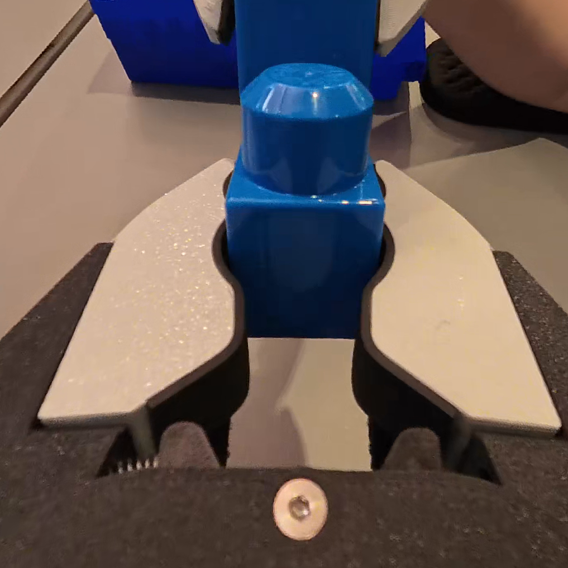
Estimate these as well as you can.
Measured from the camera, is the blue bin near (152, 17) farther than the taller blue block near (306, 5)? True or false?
true

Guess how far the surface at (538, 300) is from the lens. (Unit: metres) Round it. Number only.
0.08

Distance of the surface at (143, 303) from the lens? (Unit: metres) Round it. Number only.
0.08

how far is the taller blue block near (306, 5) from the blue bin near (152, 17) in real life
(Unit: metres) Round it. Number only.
0.34

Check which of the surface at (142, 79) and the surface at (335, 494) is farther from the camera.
surface at (142, 79)

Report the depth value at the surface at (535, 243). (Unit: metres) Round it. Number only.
0.33

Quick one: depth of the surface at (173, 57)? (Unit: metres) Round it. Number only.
0.38

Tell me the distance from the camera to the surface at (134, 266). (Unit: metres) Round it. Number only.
0.09

